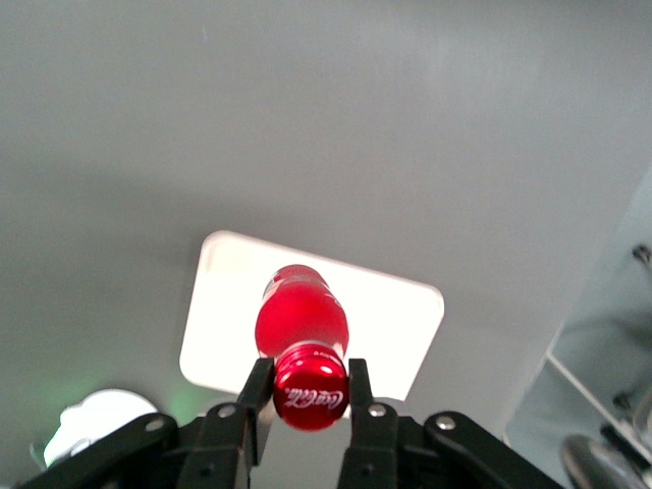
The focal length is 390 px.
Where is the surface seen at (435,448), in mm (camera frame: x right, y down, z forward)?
(26, 51, 97)

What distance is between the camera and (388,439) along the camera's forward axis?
95mm

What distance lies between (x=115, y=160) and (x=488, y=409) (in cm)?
72.1

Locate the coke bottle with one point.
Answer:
(303,341)

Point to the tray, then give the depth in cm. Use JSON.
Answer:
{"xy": [382, 321], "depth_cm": 62.5}

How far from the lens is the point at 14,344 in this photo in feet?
1.992

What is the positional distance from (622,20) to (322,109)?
0.398 metres

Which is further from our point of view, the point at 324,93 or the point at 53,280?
the point at 53,280

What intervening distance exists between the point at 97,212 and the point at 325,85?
359 millimetres

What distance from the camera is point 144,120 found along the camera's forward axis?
19.91 inches

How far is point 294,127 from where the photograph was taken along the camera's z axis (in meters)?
0.519

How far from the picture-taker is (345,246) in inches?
22.80

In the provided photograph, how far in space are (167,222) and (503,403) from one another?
25.18 inches

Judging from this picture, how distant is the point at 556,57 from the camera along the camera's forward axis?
0.505 m

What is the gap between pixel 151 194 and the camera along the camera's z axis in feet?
1.766

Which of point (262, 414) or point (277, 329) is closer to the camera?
point (262, 414)

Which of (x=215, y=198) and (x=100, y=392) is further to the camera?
(x=100, y=392)

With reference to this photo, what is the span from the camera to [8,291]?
1.890 feet

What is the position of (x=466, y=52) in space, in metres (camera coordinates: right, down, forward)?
(0.173, -0.246, 0.498)
